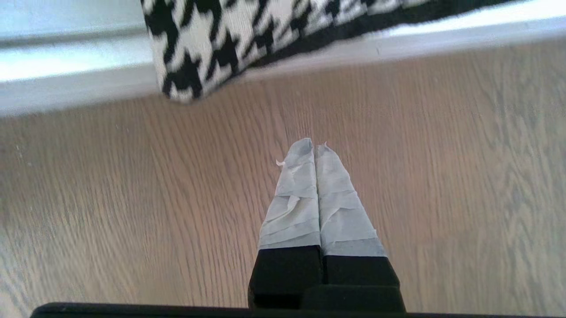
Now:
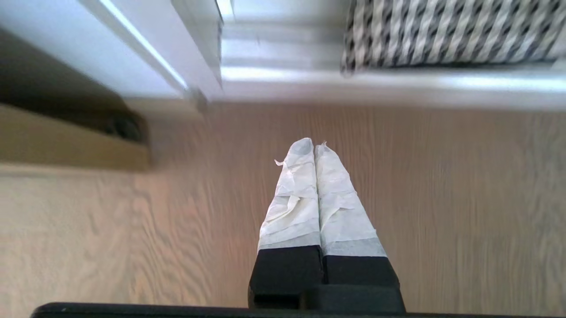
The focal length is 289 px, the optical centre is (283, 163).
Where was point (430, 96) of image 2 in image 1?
[363, 48]
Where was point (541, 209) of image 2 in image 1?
[511, 182]
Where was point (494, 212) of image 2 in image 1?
[458, 200]
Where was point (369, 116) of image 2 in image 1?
[271, 94]
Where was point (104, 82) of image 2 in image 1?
out of view
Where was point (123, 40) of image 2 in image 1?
out of view
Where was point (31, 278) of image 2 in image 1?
out of view
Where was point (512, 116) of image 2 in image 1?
[476, 60]
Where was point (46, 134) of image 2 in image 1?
out of view
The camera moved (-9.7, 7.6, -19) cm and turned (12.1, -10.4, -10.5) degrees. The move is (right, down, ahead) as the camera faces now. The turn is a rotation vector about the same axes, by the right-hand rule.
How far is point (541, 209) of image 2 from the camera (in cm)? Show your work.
In image 1: (511, 182)
Lens distortion: small
With the camera's turn undone = (511, 182) rotated by (-12.1, 10.4, 10.5) degrees = (614, 314)
Parallax in y = 314 - 209 = 105 px
Pixels from centre = 314 - 163 = 151 px
Depth = (focal length * move down - pixels from centre * move ahead) / parallax = (289 * 7.6 - 151 * (-19)) / 105 = (2196.4 - (-2869)) / 105 = 5065.4 / 105 = 48.2 cm
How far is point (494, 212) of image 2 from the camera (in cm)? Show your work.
In image 1: (458, 200)
Lens distortion: small
With the camera's turn undone = (458, 200) rotated by (-12.1, 10.4, 10.5) degrees = (537, 320)
Parallax in y = 320 - 212 = 108 px
Pixels from centre = 320 - 163 = 157 px
Depth = (focal length * move down - pixels from centre * move ahead) / parallax = (289 * 7.6 - 157 * (-19)) / 108 = (2196.4 - (-2983)) / 108 = 5179.4 / 108 = 48.0 cm
